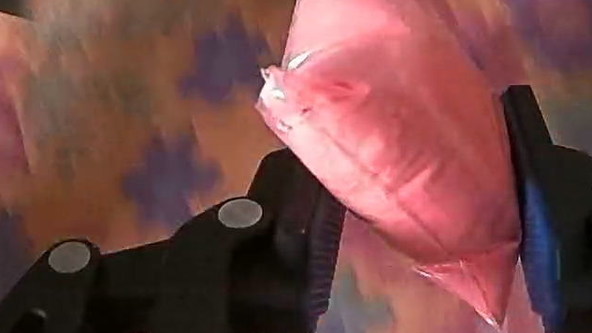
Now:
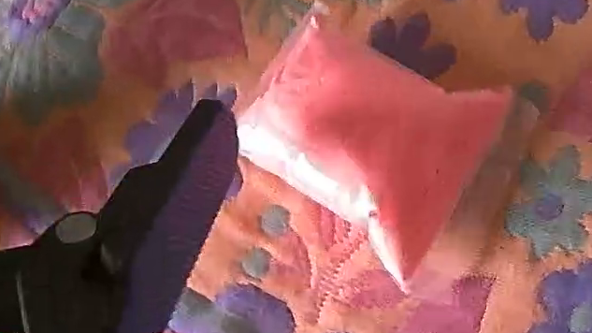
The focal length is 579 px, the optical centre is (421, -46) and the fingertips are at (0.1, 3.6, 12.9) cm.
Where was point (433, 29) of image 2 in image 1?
[200, 145]
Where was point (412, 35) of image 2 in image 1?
[180, 152]
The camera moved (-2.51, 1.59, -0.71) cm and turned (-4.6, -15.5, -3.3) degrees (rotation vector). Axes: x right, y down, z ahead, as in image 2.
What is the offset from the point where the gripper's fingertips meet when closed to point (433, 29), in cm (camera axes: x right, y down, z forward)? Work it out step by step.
Same point in image 1: (200, 145)
Lens distortion: too large to triangulate
Depth ≈ 16.9 cm
Right of the camera = (x − centre x) × depth ÷ focal length = (433 − 421) × 16.9 ÷ 579 = 0.4 cm
Down from the camera = (y − centre y) × depth ÷ focal length = (29 − (-46)) × 16.9 ÷ 579 = 2.2 cm
From the fingertips = (right, down, depth) − fingertips = (0.4, 2.2, 16.9) − (0.1, 3.6, 12.9) = (0.3, -1.4, 4.0) cm
Between the fingers? no
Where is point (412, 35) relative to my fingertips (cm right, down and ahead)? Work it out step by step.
Same point in image 1: (180, 152)
Lens distortion: too large to triangulate
Depth ≈ 16.9 cm
Right of the camera = (x − centre x) × depth ÷ focal length = (412 − 421) × 16.9 ÷ 579 = -0.3 cm
Down from the camera = (y − centre y) × depth ÷ focal length = (35 − (-46)) × 16.9 ÷ 579 = 2.4 cm
From the fingertips = (right, down, depth) − fingertips = (-0.3, 2.4, 16.9) − (0.1, 3.6, 12.9) = (-0.4, -1.2, 4.0) cm
Between the fingers? no
